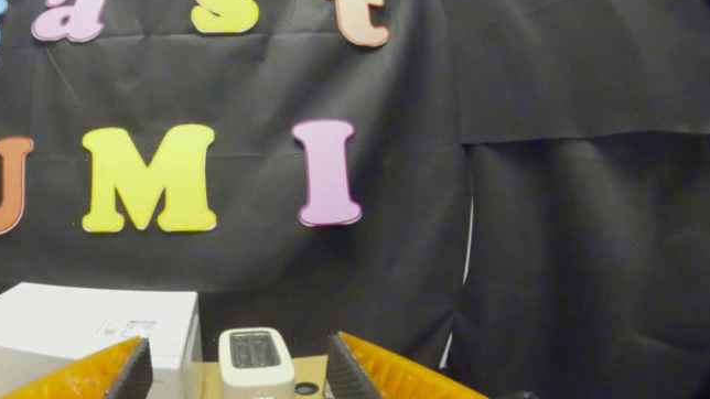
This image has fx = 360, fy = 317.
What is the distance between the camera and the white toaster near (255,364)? 542 mm
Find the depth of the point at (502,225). 938 mm
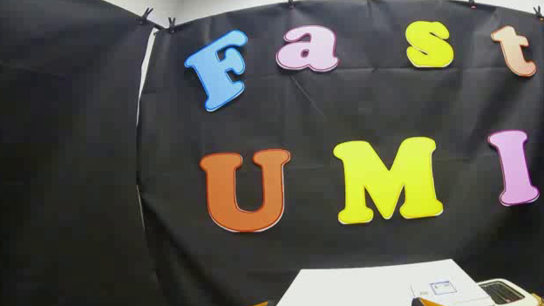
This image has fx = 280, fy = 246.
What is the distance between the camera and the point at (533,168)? 615 mm
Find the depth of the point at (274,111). 909 mm
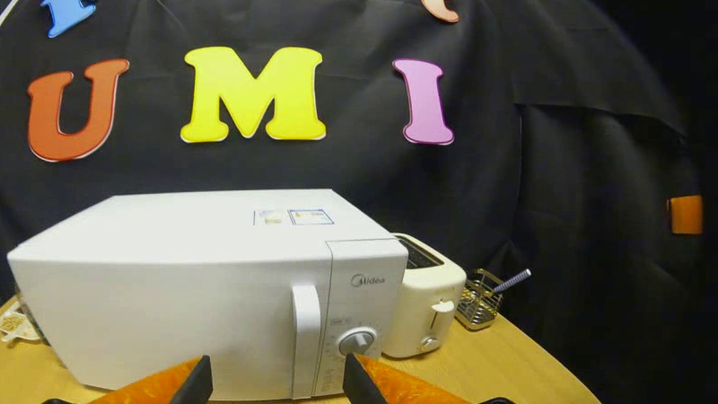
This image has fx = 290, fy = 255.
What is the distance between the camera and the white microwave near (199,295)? 182 mm
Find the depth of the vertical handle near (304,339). 199 mm
